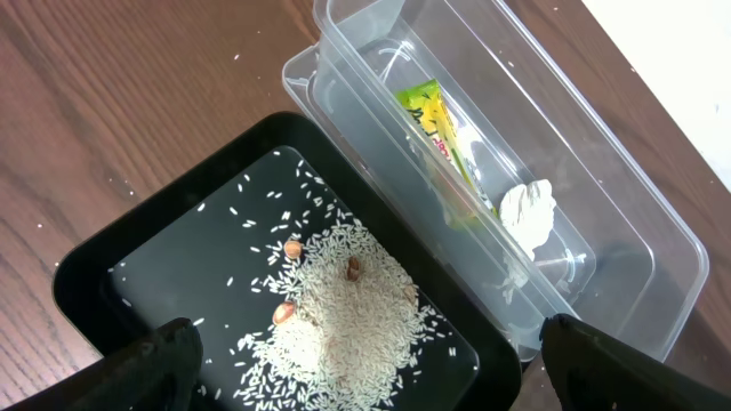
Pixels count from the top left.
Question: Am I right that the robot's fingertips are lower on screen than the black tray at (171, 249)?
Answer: Yes

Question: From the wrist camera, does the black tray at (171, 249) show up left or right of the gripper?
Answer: Left

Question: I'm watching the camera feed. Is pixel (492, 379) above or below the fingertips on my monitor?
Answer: Below

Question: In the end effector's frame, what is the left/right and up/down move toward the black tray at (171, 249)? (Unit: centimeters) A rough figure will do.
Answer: 14 cm to the left, 7 cm down

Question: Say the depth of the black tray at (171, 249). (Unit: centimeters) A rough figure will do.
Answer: Approximately 26 cm

